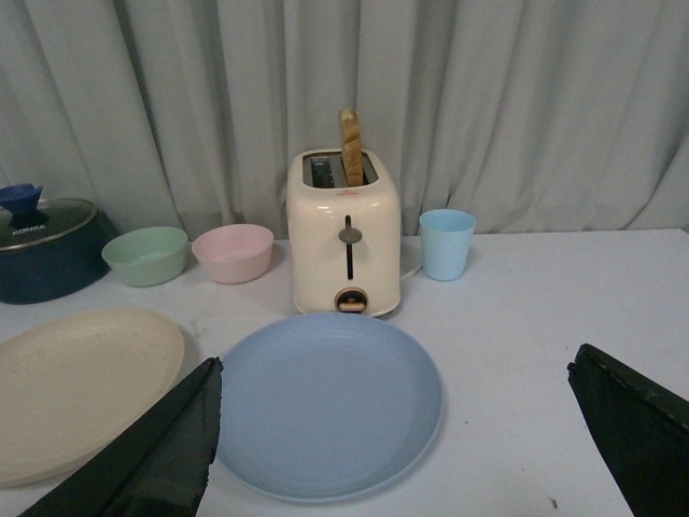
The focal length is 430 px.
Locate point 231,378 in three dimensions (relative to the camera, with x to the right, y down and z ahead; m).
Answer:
(-0.116, 0.118, 0.440)

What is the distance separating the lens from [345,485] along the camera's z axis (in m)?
0.345

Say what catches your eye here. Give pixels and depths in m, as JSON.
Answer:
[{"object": "blue plate", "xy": [328, 402], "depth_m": 0.422}]

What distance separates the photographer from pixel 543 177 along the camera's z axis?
659 mm

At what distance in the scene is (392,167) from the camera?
0.630m

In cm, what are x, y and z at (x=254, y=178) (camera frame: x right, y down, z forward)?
(-13.7, -12.9, 64.8)

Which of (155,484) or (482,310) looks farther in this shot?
(482,310)

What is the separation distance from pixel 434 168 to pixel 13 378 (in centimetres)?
59.3

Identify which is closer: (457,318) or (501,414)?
(501,414)

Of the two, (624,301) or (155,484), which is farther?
(624,301)

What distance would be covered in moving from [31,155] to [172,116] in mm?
233

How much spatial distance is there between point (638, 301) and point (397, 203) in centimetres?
35.8

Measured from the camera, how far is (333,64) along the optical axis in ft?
1.868

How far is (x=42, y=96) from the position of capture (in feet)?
1.925

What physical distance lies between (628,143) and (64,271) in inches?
32.90

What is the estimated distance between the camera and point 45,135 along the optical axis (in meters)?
0.611

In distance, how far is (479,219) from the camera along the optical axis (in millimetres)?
710

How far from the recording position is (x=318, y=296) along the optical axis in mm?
503
